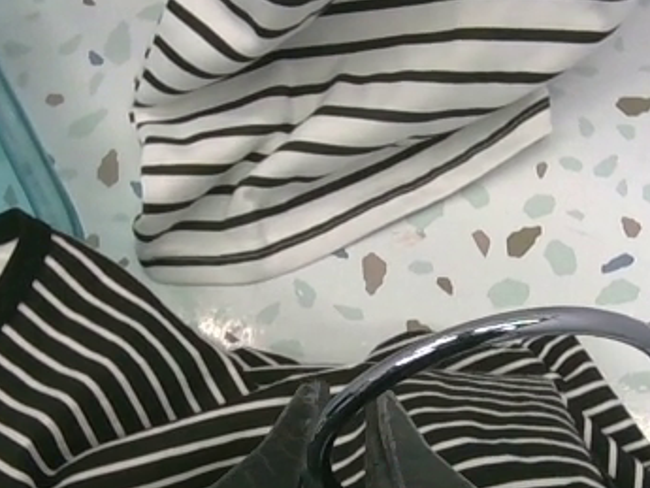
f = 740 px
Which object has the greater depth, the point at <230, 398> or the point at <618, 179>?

The point at <618, 179>

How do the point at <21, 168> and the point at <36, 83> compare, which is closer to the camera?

The point at <21, 168>

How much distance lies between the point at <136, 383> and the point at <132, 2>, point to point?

25.8 cm

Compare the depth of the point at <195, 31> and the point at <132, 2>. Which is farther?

The point at <132, 2>

